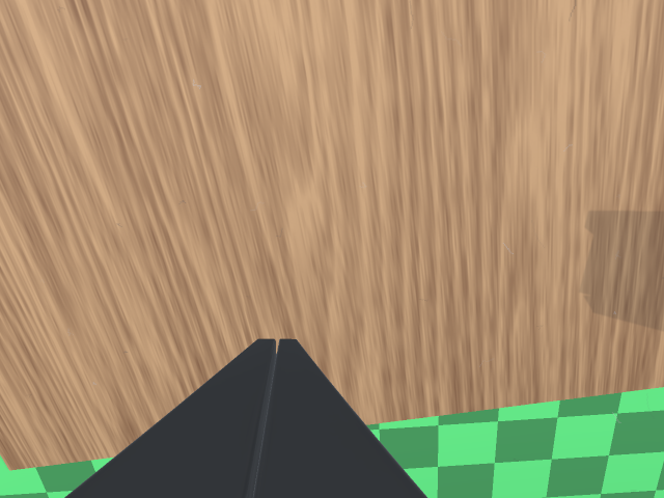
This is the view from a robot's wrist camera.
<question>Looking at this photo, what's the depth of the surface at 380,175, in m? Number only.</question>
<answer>0.204</answer>
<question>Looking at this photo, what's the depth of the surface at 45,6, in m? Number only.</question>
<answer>0.177</answer>
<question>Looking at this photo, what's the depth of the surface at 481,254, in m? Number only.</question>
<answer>0.219</answer>
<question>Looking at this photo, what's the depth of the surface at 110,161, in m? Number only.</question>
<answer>0.200</answer>
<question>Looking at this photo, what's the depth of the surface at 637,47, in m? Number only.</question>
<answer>0.185</answer>
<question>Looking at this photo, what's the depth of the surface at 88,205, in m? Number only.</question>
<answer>0.207</answer>
